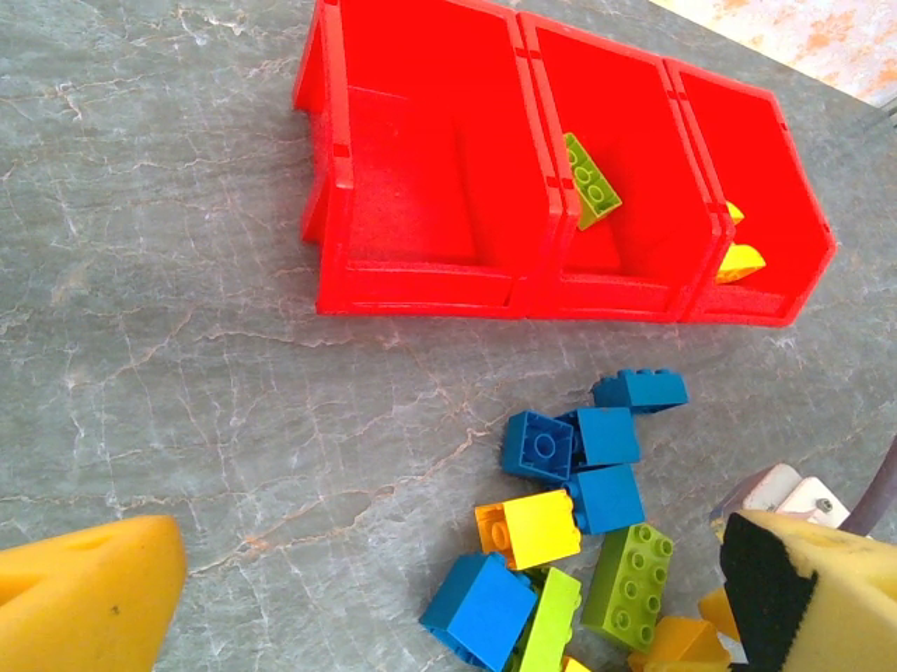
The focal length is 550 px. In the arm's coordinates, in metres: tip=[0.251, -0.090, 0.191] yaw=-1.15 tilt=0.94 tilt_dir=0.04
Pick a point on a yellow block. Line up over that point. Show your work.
Yellow block: pixel (534, 531)
Spot straight below the gripper: (268, 559)
Offset right in the picture ~ 0.119 m
Offset up in the picture ~ 0.012 m
Picture right, in the arm's axes = (cos(yaw), sin(yaw)) = (cos(-1.15), sin(-1.15)) = (0.408, -0.913)
Picture up, in the arm's axes = (-sin(yaw), cos(yaw)) = (0.913, 0.408)
Move = offset right * picture right + offset up * picture up = 0.119 * (0.408, -0.913) + 0.012 * (0.913, 0.408) = (0.060, -0.104) m
Target = tip + move = (0.251, -0.090) + (0.060, -0.104) = (0.311, -0.194) m
Length of the move = sqrt(0.060**2 + (-0.104)**2) = 0.120 m
Already lined up (within 0.02 m)? 0.120 >= 0.02, so no
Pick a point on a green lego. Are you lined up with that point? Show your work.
Green lego: pixel (621, 609)
Spot straight below the gripper: (268, 559)
Offset right in the picture ~ 0.176 m
Offset up in the picture ~ -0.025 m
Picture right, in the arm's axes = (cos(yaw), sin(yaw)) = (cos(-1.15), sin(-1.15)) = (0.408, -0.913)
Picture up, in the arm's axes = (-sin(yaw), cos(yaw)) = (0.913, 0.408)
Move = offset right * picture right + offset up * picture up = 0.176 * (0.408, -0.913) + (-0.025) * (0.913, 0.408) = (0.049, -0.171) m
Target = tip + move = (0.251, -0.090) + (0.049, -0.171) = (0.300, -0.261) m
Length of the move = sqrt(0.049**2 + (-0.171)**2) = 0.178 m
Lined up (within 0.02 m)? 0.178 >= 0.02, so no
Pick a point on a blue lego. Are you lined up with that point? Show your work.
Blue lego: pixel (481, 608)
Spot straight below the gripper: (268, 559)
Offset right in the picture ~ 0.089 m
Offset up in the picture ~ -0.021 m
Picture right, in the arm's axes = (cos(yaw), sin(yaw)) = (cos(-1.15), sin(-1.15)) = (0.408, -0.913)
Picture up, in the arm's axes = (-sin(yaw), cos(yaw)) = (0.913, 0.408)
Move = offset right * picture right + offset up * picture up = 0.089 * (0.408, -0.913) + (-0.021) * (0.913, 0.408) = (0.017, -0.090) m
Target = tip + move = (0.251, -0.090) + (0.017, -0.090) = (0.268, -0.180) m
Length of the move = sqrt(0.017**2 + (-0.090)**2) = 0.092 m
Lined up (within 0.02 m)? 0.092 >= 0.02, so no
